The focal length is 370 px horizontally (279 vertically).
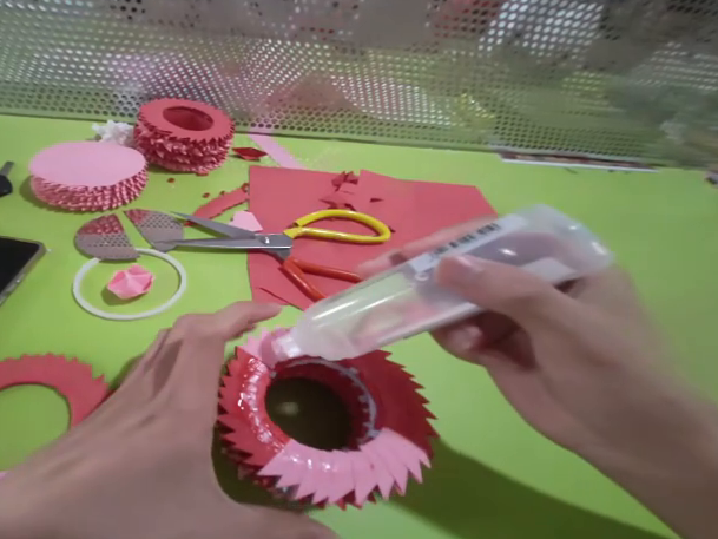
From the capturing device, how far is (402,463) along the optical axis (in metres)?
0.191

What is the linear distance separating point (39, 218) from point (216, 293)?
0.644 ft

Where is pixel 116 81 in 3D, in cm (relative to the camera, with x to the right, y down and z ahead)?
(-34.0, -36.7, 45.1)

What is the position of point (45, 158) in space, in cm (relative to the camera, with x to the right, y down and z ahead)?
(-28.6, -14.0, 27.4)

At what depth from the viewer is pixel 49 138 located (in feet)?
1.164

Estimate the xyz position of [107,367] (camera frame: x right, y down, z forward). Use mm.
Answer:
(-161, 88, 210)

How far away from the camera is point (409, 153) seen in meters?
0.584

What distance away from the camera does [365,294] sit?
0.195m

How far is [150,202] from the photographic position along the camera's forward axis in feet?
1.099

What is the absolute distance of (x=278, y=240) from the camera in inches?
13.73

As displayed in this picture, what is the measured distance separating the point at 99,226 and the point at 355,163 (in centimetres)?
34.7

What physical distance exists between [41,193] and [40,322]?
0.173 metres

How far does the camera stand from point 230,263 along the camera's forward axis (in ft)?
1.033

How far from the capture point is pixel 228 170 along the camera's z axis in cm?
41.8

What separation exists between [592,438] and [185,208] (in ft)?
1.128

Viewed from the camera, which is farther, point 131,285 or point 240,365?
point 131,285

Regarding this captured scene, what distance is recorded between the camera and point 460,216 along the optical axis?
490 millimetres

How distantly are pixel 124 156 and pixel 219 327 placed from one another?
0.963ft

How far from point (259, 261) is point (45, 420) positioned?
0.219m
